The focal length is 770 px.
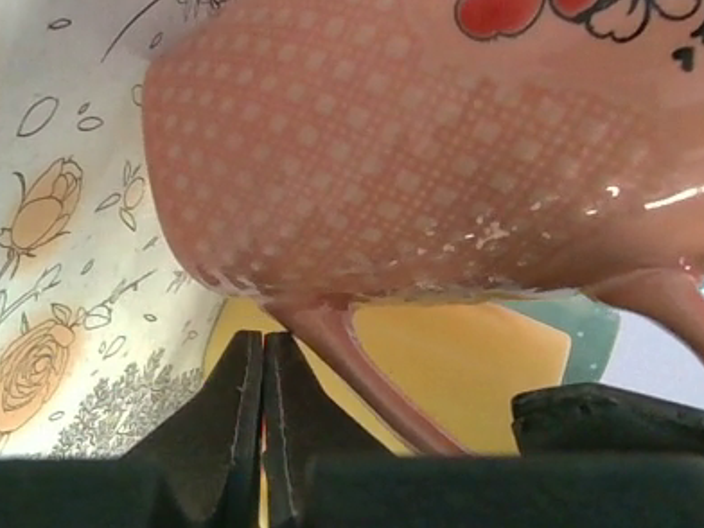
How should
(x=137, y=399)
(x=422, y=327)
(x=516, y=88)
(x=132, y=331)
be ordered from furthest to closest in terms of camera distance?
(x=422, y=327), (x=137, y=399), (x=132, y=331), (x=516, y=88)

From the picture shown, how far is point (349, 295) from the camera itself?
128 mm

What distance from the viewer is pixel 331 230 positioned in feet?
0.381

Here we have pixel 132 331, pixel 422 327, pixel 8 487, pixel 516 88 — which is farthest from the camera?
pixel 422 327

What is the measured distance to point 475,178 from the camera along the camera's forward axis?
0.362ft

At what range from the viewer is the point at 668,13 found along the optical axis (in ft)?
0.322

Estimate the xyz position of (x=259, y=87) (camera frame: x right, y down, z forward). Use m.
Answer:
(-0.014, -0.026, 0.112)

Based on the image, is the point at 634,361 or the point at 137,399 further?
the point at 634,361

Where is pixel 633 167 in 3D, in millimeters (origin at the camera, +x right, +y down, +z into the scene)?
(37, -13, 105)

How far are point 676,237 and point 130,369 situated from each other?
0.140 m

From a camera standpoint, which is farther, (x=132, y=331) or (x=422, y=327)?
(x=422, y=327)

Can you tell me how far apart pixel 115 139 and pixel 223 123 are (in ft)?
0.140

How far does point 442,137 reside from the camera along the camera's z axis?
10.8cm

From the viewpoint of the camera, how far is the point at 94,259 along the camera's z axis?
15.9 cm

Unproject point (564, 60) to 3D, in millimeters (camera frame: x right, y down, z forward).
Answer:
(27, -26, 102)

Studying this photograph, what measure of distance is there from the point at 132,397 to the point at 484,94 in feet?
0.470

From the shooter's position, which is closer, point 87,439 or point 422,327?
point 87,439

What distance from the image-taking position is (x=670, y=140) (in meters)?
0.103

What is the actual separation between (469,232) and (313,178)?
24 millimetres

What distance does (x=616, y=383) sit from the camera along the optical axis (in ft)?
2.806

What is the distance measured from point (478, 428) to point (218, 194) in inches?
5.46

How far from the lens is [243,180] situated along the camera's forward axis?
0.116 m

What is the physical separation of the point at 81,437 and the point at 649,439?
0.440 feet
